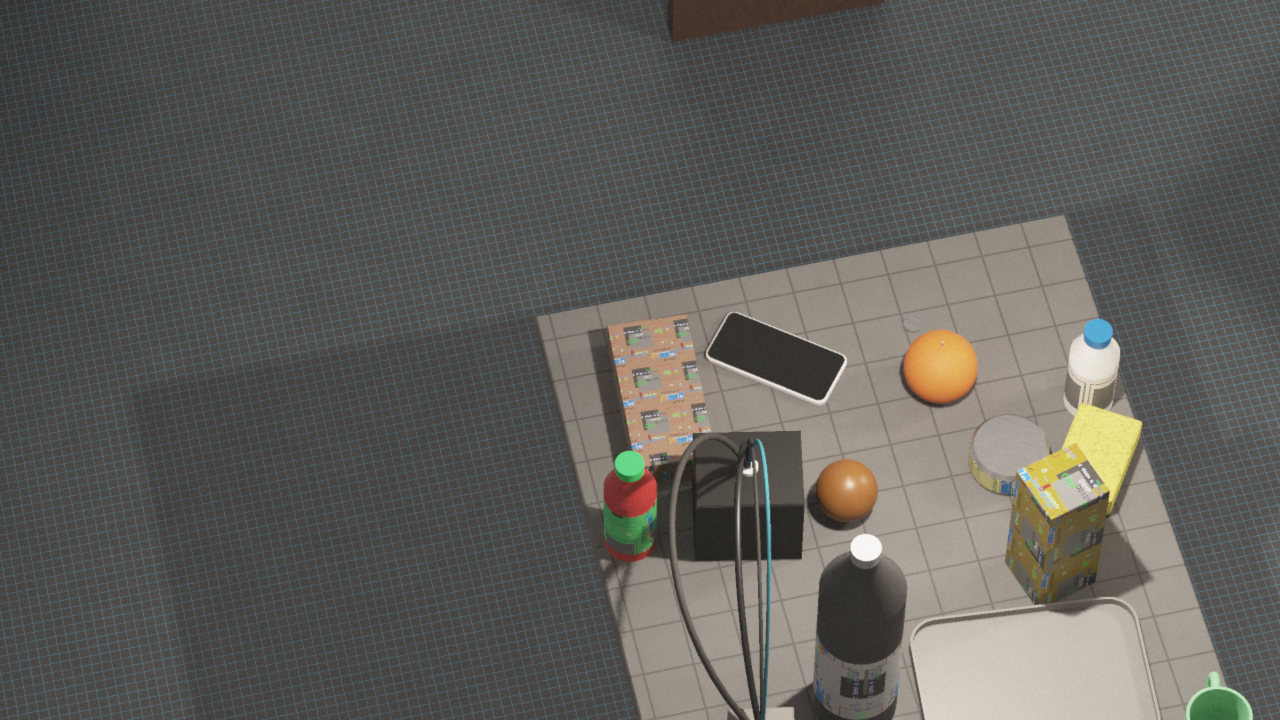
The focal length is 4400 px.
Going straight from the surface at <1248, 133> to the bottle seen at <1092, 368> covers 4.6 feet.
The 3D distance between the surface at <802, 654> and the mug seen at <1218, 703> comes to 1.4 feet.
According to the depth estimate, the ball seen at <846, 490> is 15.2 feet from the camera.
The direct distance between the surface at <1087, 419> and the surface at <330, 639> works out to 4.1 feet.
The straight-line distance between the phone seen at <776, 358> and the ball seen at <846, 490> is 0.7 feet.
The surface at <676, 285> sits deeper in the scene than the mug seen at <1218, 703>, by 4.6 feet.
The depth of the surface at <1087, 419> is 15.4 feet.
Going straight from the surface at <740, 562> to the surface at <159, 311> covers 5.6 feet.
